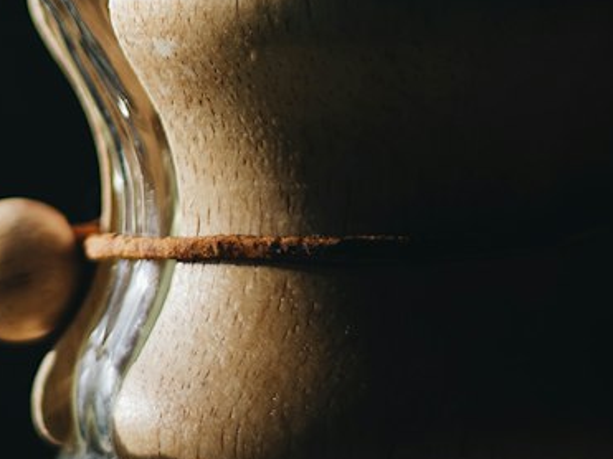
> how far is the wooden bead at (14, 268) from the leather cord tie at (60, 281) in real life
The distance is about 6 millimeters.
